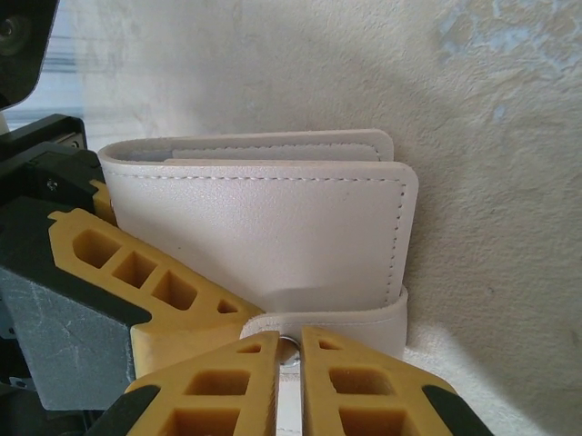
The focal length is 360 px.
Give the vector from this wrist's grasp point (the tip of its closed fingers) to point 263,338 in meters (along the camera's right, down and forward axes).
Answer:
(-0.007, -0.005, -0.010)

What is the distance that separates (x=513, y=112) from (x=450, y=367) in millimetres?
64

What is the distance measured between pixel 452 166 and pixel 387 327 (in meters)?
0.041

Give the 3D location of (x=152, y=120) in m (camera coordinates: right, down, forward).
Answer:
(-0.095, -0.067, 0.249)

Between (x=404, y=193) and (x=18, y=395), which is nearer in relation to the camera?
(x=404, y=193)

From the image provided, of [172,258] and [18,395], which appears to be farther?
[18,395]

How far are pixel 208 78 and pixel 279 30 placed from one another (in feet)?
0.196

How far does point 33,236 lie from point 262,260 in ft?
0.190

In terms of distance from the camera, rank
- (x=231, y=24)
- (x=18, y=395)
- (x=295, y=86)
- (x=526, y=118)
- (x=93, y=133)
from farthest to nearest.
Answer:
(x=93, y=133), (x=18, y=395), (x=231, y=24), (x=295, y=86), (x=526, y=118)

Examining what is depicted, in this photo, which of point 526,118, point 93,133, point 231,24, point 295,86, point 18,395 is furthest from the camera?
point 93,133

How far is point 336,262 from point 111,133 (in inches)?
14.06

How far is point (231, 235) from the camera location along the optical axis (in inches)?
3.43

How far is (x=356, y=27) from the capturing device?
0.095 metres

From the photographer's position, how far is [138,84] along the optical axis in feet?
0.851

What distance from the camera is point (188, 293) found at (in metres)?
0.094

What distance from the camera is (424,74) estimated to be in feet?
0.271

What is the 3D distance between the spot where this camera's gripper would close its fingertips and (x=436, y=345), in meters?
0.039

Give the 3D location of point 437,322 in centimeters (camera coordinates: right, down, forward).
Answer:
(3.9, 2.8, 9.3)

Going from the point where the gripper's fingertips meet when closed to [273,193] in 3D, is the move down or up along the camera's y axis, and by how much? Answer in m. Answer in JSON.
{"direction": "up", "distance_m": 0.039}

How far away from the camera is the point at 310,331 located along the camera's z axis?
0.087 m

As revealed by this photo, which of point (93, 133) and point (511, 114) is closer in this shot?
point (511, 114)

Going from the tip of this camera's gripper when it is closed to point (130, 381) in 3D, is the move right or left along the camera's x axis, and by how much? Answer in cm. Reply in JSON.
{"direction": "left", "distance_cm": 4.2}

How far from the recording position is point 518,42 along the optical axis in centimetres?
6.6

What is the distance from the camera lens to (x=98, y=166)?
0.115m

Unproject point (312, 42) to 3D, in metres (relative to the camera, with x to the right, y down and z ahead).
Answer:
(0.007, -0.053, 0.109)

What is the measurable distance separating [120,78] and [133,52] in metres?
0.050

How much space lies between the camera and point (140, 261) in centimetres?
9.3
